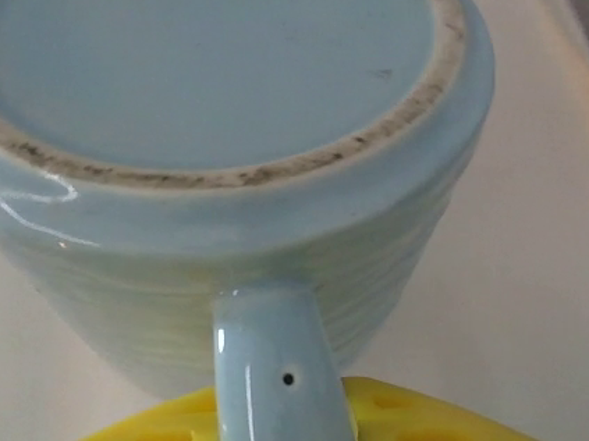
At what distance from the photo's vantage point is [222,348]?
0.07 metres

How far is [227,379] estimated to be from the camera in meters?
0.07

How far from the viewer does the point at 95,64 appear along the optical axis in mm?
88

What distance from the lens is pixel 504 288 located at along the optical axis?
188 millimetres

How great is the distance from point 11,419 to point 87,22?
0.17 metres

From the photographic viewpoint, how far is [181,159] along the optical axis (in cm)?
7.5

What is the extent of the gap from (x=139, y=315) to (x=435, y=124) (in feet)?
0.17

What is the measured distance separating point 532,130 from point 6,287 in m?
0.22

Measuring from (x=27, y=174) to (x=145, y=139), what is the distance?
0.02 meters

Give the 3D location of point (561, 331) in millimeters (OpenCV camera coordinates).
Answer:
(88, 37, 180)

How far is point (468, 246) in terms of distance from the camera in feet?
0.64

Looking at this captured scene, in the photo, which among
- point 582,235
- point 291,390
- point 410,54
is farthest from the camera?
point 582,235

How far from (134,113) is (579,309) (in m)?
0.16

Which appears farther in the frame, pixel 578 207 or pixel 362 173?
pixel 578 207

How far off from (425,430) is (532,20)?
0.663ft

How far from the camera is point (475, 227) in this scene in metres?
0.20

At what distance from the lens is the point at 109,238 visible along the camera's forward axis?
68mm

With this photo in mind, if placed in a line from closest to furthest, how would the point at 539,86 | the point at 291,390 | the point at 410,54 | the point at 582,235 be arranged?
the point at 291,390
the point at 410,54
the point at 582,235
the point at 539,86

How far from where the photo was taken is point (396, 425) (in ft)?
0.24

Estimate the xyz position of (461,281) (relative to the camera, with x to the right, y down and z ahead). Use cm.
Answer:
(5.9, 2.1, 19.2)

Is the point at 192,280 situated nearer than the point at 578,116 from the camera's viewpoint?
Yes

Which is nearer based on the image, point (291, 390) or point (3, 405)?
point (291, 390)

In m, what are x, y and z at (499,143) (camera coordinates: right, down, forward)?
(0.078, -0.029, 0.206)
